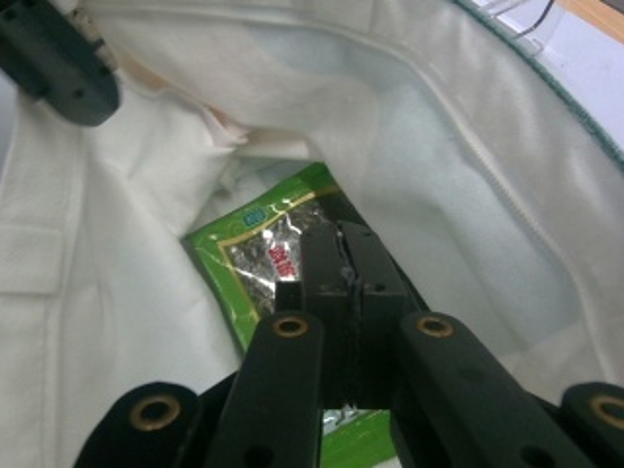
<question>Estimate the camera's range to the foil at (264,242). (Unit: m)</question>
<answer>Looks like 0.236 meters.</answer>
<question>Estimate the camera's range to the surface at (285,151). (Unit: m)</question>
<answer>Looks like 0.239 meters.</answer>
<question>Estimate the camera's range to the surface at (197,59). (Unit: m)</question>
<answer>Looks like 0.197 meters.</answer>
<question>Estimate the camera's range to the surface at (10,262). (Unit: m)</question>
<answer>Looks like 0.144 meters.</answer>
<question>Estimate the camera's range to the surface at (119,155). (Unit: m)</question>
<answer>Looks like 0.211 meters.</answer>
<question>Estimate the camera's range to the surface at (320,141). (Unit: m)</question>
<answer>Looks like 0.228 meters.</answer>
